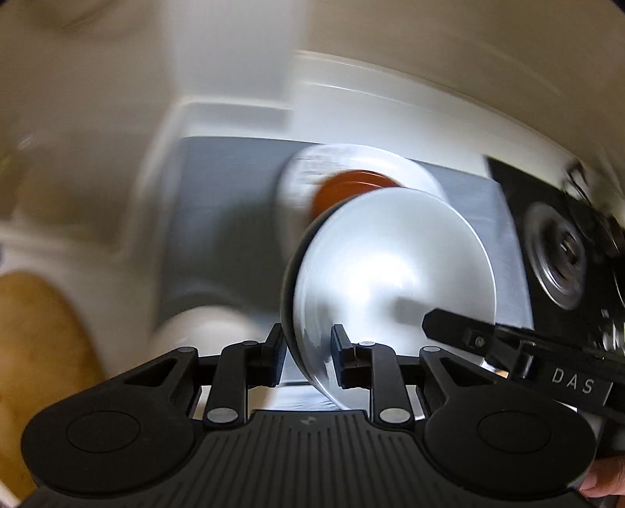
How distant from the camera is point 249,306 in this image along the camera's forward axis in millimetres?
302

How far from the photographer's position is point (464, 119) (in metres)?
0.472

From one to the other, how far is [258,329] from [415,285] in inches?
7.07

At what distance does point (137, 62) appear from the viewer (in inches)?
8.01

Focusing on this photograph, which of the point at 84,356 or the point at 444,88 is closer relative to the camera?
the point at 84,356

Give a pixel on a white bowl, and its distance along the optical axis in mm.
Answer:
[391, 274], 174 mm

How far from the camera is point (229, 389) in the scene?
0.232ft

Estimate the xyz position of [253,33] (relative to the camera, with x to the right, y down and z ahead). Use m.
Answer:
(-0.064, -0.243, 0.251)

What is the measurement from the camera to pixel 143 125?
26.3cm

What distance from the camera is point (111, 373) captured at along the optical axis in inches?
9.96

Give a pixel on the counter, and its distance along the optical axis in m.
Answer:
(128,274), 0.292 m

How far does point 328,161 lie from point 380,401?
0.326 m

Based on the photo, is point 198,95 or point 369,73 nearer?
point 198,95

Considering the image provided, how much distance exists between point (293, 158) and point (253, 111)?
85 mm

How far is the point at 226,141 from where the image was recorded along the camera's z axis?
1.182 feet

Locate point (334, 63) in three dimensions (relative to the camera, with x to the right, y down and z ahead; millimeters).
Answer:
(37, -317, 413)

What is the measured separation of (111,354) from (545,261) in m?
0.657

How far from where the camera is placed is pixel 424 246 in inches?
6.65

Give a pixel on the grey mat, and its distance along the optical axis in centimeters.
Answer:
[218, 218], 32.8 centimeters

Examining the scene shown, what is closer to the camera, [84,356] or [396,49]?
[84,356]
